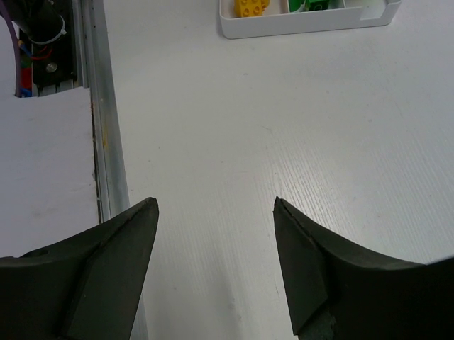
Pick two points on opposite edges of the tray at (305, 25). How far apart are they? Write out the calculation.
True size ~ 25.8 cm
Opposite edges: (220, 19), (392, 19)
Size in the image = 392 - 220 = 172 px
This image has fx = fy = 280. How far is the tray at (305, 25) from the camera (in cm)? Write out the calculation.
Distance = focal length * true size / size in the image = 280 * 25.8 / 172 = 42.0 cm
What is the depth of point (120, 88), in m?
0.43
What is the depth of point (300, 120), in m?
0.38
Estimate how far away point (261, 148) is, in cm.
37.6
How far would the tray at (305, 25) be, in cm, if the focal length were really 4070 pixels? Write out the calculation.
Distance = focal length * true size / size in the image = 4070 * 25.8 / 172 = 610.5 cm
